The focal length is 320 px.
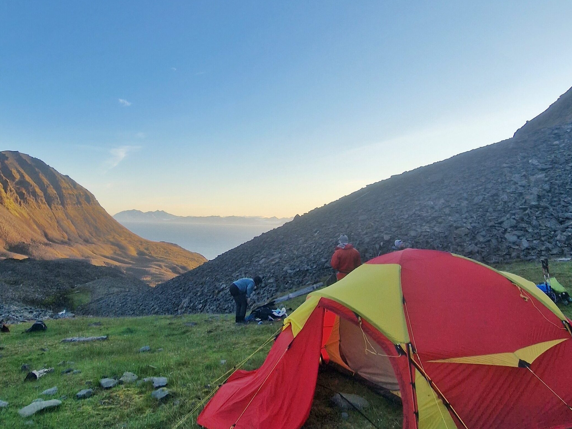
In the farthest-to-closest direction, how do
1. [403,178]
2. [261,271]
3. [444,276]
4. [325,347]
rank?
[403,178], [261,271], [325,347], [444,276]

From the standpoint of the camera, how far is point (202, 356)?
332 inches

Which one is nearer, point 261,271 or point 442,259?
point 442,259

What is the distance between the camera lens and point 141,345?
34.0 ft

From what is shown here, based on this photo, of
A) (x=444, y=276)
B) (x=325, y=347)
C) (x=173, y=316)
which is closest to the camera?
(x=444, y=276)

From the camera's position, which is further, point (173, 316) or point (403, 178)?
point (403, 178)

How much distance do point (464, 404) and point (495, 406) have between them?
50 centimetres

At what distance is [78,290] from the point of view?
30440 mm

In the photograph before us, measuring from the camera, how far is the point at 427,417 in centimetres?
454

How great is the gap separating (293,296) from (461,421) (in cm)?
1150

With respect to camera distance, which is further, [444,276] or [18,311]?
[18,311]

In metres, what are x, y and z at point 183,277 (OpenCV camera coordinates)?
(-9.42, 5.85, 29.00)

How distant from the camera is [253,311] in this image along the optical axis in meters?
12.9

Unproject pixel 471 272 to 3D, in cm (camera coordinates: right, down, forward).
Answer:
(340, 109, 614)

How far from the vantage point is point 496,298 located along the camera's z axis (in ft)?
19.0

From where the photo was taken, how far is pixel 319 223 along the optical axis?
1142 inches

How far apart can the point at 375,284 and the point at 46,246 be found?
9280 centimetres

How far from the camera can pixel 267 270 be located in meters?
21.3

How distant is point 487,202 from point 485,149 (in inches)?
535

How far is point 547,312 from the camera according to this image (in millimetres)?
5707

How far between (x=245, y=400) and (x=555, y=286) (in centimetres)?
943

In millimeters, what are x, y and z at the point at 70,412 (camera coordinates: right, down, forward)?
(-3886, 3570, 5516)

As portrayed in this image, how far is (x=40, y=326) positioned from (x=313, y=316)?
13.5 meters
